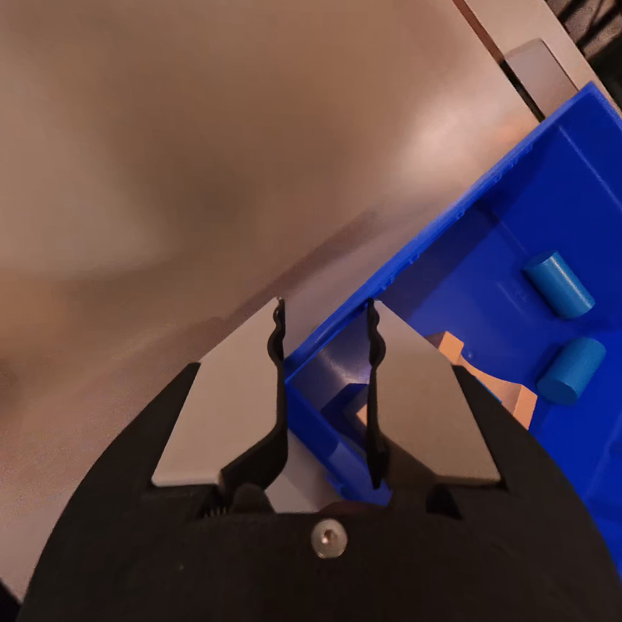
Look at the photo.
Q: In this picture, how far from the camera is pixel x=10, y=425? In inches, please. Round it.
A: 6 in.
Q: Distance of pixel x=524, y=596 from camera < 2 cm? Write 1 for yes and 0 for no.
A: 0
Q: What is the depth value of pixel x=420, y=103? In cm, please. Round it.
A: 31 cm.
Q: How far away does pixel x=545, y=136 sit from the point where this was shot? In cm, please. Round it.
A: 23 cm.
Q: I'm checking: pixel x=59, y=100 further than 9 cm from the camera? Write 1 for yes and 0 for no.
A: 1
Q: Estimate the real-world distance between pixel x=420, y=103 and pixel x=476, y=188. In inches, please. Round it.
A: 8 in.
